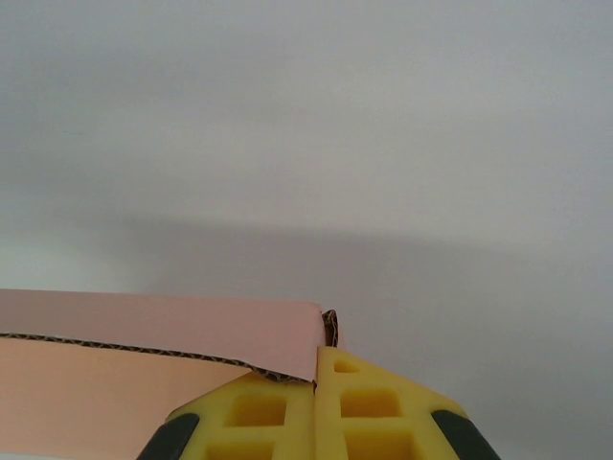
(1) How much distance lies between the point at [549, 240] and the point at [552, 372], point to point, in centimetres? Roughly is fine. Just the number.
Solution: 7
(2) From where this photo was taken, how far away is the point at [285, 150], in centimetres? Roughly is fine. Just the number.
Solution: 27
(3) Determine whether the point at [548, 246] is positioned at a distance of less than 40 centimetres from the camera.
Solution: yep
